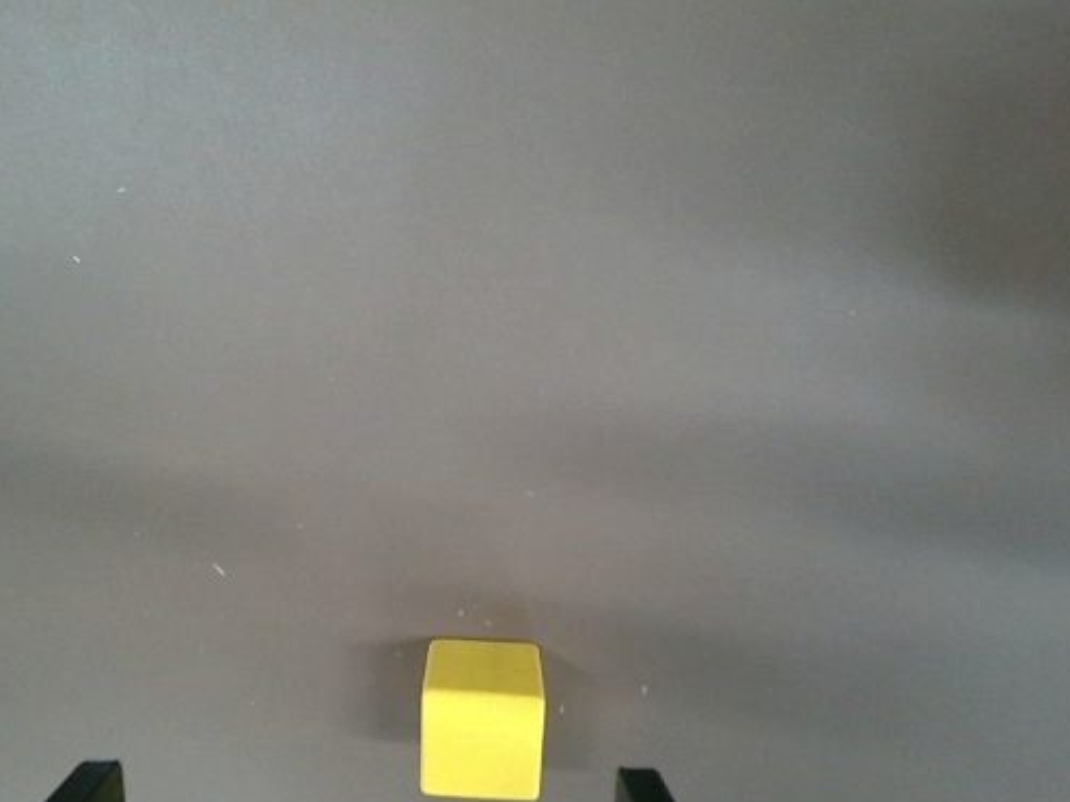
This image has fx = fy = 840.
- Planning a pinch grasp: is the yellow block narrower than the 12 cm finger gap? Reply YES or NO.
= YES
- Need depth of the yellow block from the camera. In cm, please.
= 34.1
